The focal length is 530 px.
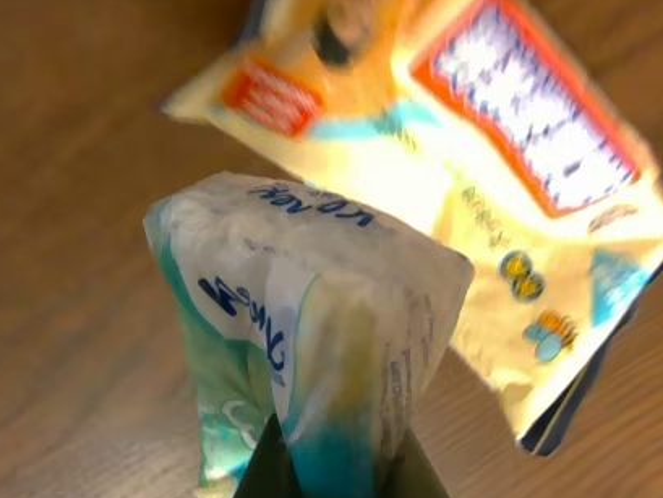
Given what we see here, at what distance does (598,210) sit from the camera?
19.4 cm

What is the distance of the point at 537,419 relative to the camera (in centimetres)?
19.2

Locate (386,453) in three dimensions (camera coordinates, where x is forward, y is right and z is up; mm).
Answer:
(72, 8, -28)

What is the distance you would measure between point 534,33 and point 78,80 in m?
0.169

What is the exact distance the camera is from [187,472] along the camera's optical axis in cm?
23.3

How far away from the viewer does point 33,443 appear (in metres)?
0.220

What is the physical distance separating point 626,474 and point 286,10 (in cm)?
27.9

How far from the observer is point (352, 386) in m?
0.065

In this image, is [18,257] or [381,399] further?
[18,257]

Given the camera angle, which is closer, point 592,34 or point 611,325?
point 611,325

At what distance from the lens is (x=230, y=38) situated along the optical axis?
215mm

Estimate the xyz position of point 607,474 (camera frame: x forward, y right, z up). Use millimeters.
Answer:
(272, 144, -118)

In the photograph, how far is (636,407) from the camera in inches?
10.64

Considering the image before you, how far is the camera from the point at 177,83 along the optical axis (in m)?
0.214

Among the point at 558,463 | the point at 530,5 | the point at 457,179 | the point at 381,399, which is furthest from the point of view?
the point at 558,463

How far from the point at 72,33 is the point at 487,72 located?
6.21 inches

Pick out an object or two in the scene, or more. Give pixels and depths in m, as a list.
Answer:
- yellow snack bag (459, 166): 0.208 m
- white-and-teal soft packet (302, 323): 0.066 m

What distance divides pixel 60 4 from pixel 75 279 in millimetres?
108
